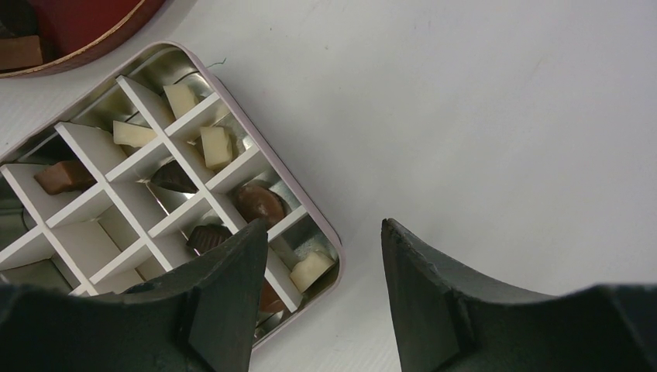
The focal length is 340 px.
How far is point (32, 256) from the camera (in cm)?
22.1
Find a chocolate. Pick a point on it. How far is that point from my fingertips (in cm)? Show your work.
Where the fingertips would meet: at (323, 225), depth ≈ 15.0 cm
Chocolate: at (64, 177), depth ≈ 21.2 cm
Ahead = object depth - fingertip depth = 21.2 - 15.0 = 6.2 cm
Right of the fingertips ≈ -16.6 cm
Down from the fingertips ≈ -2.3 cm
Total distance = sqrt(ahead^2 + right^2 + down^2) = sqrt(6.2^2 + (-16.6)^2 + (-2.3)^2) = 17.9 cm
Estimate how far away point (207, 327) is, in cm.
7.5
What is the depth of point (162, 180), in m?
0.225
